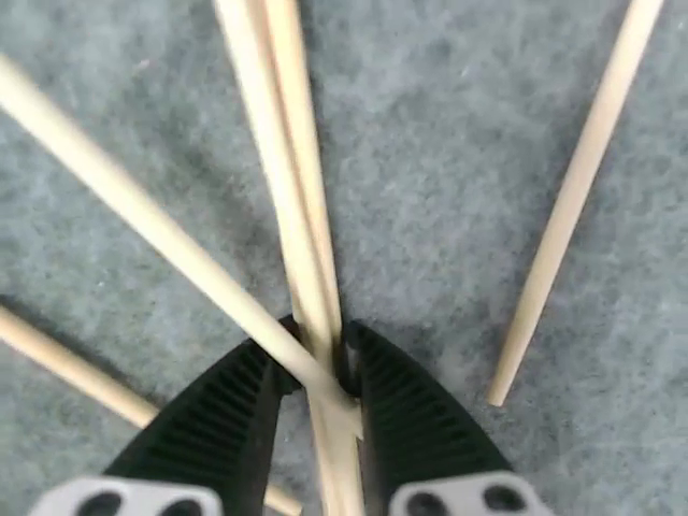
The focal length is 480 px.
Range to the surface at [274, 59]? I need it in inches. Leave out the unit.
3.8

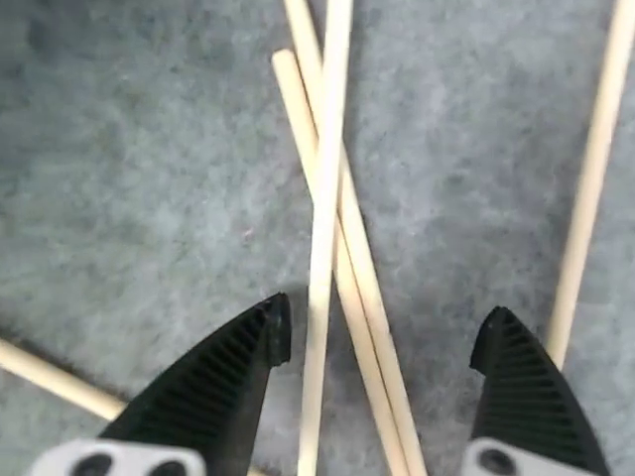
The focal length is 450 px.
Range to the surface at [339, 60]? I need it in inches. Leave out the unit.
4.4

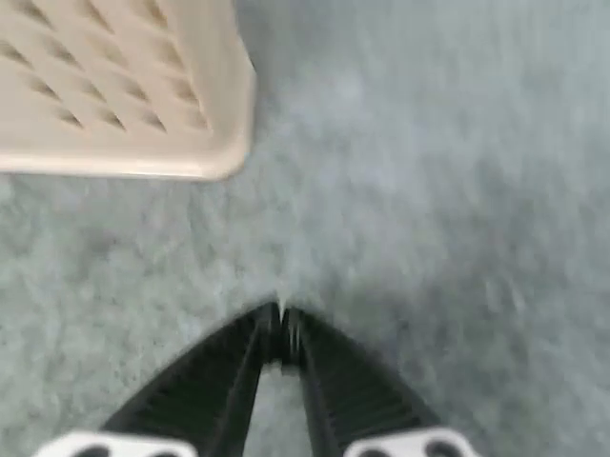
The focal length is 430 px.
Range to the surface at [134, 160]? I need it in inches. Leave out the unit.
7.3

